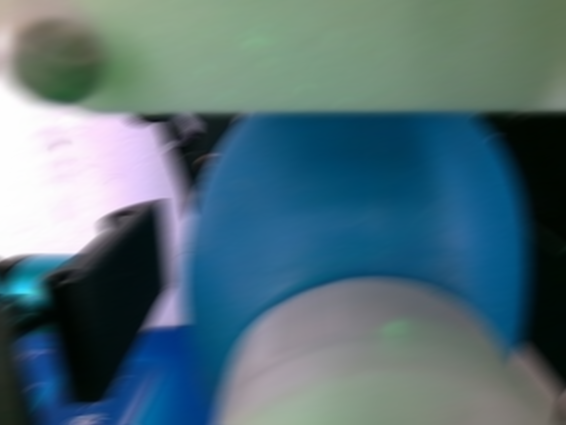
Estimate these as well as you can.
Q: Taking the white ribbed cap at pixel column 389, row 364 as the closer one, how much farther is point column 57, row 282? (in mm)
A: About 22 millimetres
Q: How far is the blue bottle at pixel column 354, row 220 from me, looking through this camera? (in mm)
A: About 64 millimetres
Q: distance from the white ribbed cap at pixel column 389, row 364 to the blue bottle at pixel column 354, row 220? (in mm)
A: About 25 millimetres
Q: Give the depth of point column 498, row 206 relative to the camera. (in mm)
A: About 70 millimetres
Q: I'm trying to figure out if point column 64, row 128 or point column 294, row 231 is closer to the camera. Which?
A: Point column 294, row 231
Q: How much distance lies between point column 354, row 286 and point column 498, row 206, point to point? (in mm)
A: About 32 millimetres
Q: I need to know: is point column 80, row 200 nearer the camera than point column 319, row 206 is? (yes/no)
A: No
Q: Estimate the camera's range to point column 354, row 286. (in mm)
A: About 62 millimetres
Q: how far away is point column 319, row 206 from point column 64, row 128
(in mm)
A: About 259 millimetres
